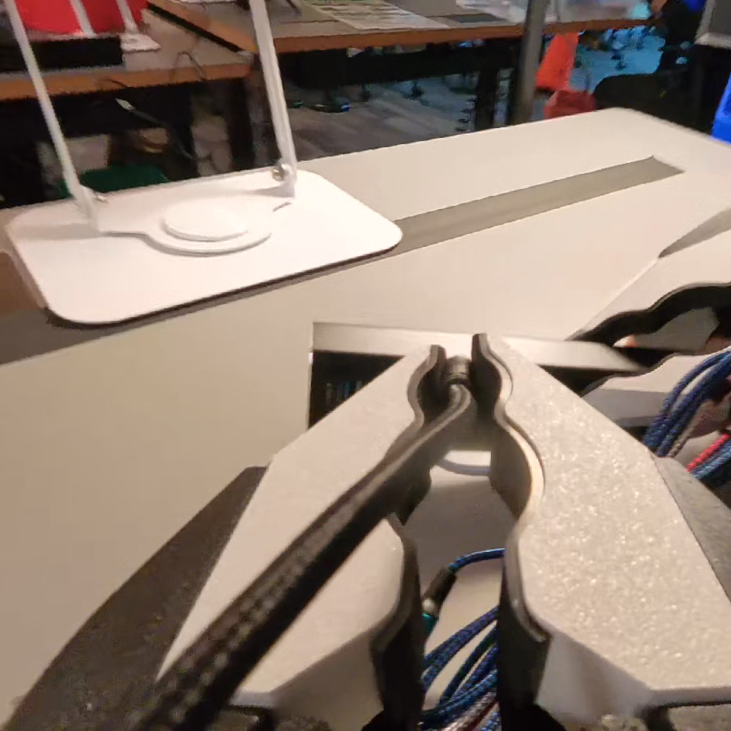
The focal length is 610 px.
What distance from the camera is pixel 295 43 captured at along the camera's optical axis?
1.636 m

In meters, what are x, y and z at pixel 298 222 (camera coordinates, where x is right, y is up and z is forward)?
(-0.043, 0.102, 0.470)

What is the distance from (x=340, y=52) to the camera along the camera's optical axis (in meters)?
1.772

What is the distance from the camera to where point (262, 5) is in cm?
45.1

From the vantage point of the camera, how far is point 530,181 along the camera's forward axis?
555 millimetres

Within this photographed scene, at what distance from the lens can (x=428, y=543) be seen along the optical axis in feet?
0.788

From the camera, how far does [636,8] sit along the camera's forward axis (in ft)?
7.392

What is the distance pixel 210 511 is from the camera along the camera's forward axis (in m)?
0.091

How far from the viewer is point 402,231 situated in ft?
1.538

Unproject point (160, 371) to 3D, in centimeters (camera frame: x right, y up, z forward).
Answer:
(-10.0, -0.5, 33.4)

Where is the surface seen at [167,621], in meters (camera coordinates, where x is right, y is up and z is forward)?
(-0.022, -0.030, 0.074)

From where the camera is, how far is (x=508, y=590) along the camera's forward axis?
72 mm
